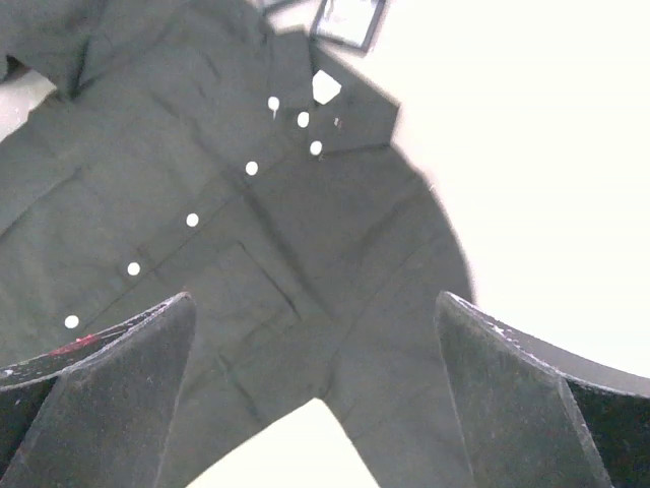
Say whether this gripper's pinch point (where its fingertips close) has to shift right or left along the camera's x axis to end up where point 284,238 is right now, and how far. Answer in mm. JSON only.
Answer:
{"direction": "left", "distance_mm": 39}

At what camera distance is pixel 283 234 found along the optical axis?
430 millimetres

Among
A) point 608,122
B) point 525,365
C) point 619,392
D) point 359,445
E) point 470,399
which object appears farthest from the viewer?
point 608,122

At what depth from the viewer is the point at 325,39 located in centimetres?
45.7

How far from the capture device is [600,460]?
64 mm

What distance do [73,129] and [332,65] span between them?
0.31 m

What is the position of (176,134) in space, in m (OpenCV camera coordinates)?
(-0.169, -0.128, 0.450)

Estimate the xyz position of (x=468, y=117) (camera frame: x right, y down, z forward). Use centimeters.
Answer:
(16.2, -14.6, 44.5)

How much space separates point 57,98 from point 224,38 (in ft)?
0.69

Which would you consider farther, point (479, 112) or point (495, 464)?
point (479, 112)

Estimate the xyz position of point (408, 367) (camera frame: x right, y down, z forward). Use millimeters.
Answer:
(85, 121, 402)

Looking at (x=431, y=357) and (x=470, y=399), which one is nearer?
(x=470, y=399)

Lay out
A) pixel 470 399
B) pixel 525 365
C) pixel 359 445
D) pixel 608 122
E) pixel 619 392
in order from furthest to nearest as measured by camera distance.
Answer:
pixel 608 122 → pixel 359 445 → pixel 470 399 → pixel 525 365 → pixel 619 392

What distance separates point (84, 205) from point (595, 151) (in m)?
0.57

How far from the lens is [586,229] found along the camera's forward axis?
0.42 metres

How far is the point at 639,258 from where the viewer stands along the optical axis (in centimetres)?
41.9

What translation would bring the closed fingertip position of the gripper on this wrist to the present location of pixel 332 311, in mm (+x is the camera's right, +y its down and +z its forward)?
(12, 47, 266)

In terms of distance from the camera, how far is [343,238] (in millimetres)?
427

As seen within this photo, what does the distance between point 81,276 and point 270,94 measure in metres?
0.29

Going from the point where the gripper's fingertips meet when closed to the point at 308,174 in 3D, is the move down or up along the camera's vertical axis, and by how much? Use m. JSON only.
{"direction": "up", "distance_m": 0.100}

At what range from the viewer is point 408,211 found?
42.7 cm

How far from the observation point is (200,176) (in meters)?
0.44

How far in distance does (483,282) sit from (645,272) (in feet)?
0.56

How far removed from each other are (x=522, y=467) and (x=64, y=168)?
0.52 m

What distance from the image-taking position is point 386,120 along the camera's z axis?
16.94 inches

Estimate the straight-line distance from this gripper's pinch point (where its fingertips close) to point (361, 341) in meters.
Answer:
0.27

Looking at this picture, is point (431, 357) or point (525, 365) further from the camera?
point (431, 357)
